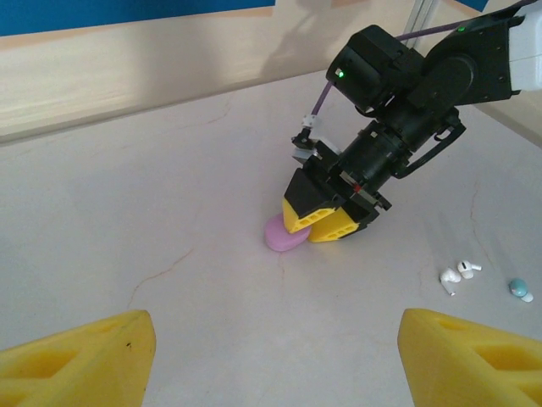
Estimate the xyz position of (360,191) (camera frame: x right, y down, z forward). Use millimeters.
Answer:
(89, -11, 336)

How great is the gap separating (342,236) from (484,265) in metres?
0.185

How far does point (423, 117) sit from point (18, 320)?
436 millimetres

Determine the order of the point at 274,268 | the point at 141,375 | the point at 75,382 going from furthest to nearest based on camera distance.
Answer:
the point at 274,268
the point at 141,375
the point at 75,382

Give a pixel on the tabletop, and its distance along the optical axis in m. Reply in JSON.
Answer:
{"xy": [152, 170], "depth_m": 0.464}

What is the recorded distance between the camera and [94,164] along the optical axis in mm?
458

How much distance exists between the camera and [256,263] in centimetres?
38.4

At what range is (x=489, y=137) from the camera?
0.604m

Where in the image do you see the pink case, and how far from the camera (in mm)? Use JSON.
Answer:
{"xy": [284, 235], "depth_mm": 383}

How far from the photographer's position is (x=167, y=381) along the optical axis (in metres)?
0.295

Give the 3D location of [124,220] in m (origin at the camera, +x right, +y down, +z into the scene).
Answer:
(-0.180, 0.022, 0.404)

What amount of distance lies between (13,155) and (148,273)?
27.9cm

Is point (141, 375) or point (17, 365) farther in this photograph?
point (141, 375)

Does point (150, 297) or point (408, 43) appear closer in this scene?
point (150, 297)

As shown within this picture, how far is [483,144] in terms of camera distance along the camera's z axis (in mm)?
588

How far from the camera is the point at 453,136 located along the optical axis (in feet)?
1.052

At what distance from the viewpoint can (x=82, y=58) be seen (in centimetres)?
47.3

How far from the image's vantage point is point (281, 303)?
0.355 metres

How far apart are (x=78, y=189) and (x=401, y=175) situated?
39.3 cm
